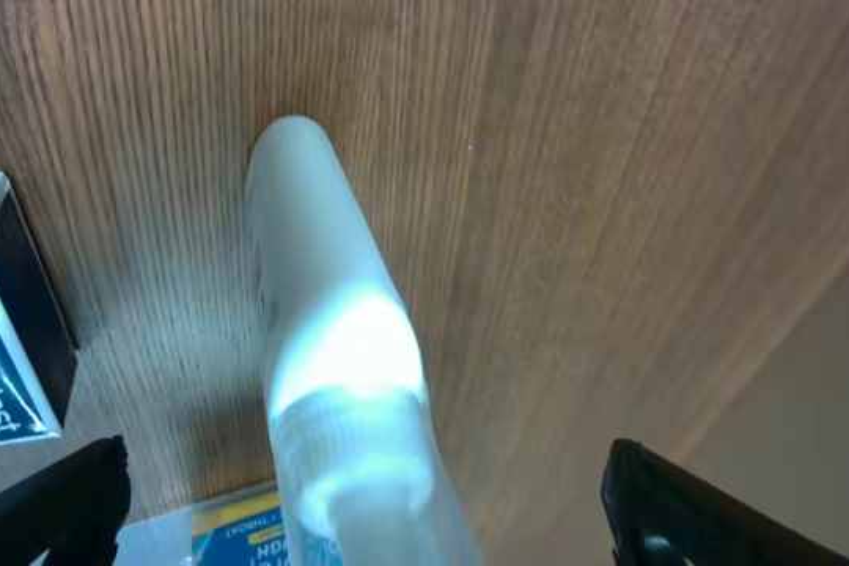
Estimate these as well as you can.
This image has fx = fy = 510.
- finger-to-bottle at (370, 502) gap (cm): 1.5
